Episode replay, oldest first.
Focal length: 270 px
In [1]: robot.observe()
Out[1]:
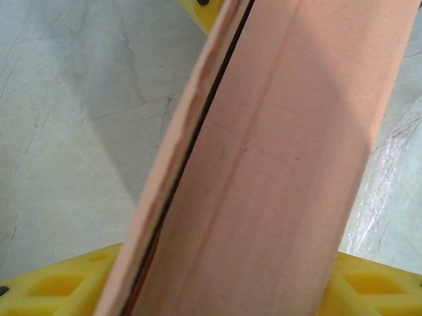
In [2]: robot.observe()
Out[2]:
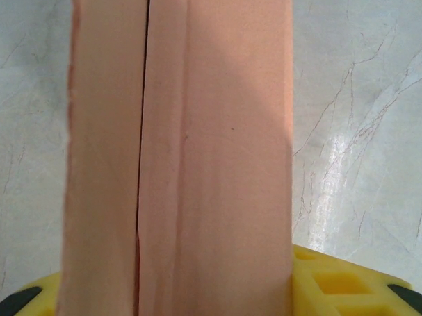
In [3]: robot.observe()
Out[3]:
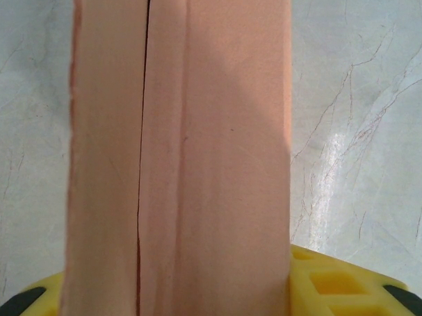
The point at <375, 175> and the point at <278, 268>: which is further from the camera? Ranking the point at <375, 175> and the point at <278, 268> by depth, the farther comes out as the point at <375, 175>.
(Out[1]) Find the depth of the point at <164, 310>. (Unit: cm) The point at <164, 310> is at a depth of 6 cm.
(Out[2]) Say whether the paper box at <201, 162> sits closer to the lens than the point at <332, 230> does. yes
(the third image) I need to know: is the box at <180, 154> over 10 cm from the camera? no
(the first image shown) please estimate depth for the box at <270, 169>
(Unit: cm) The depth of the box at <270, 169> is 7 cm.
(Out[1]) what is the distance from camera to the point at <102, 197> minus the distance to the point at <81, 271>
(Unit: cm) Depth-wise, the point at <102, 197> exceeds the point at <81, 271> by 10 cm.
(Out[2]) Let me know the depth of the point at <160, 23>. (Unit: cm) The range from the camera to the point at <160, 23> is 7 cm.
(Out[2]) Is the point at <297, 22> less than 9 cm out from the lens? no
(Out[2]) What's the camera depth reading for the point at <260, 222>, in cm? From the lens, the point at <260, 222> is about 7 cm away.
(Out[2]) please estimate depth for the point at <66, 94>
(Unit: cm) From the look of it, the point at <66, 94> is 17 cm from the camera.
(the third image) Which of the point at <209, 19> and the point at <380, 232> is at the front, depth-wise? Comparing the point at <209, 19> and the point at <380, 232>, the smaller distance from the camera belongs to the point at <209, 19>.
